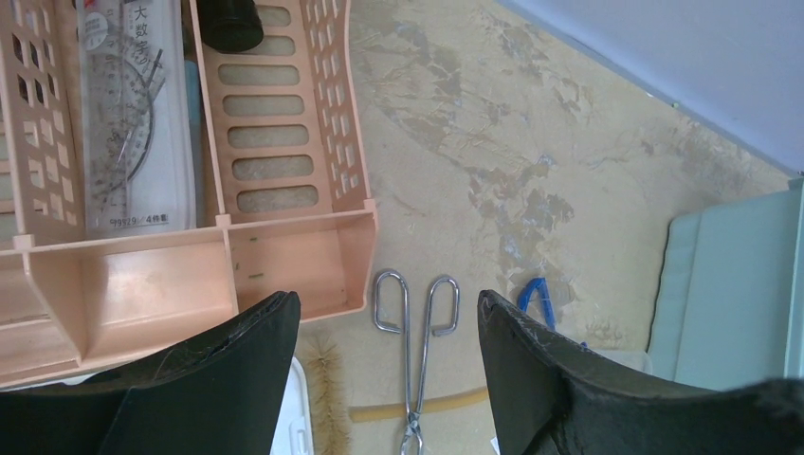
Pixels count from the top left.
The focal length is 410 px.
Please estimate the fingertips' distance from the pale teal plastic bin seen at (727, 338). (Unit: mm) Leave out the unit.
372

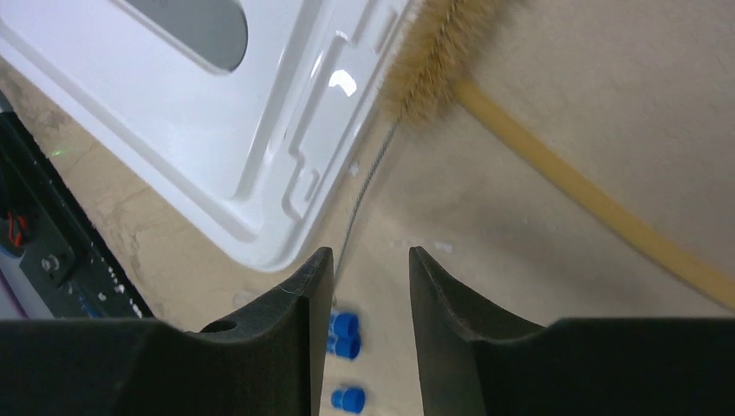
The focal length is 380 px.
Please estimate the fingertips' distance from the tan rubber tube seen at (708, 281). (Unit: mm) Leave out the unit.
118

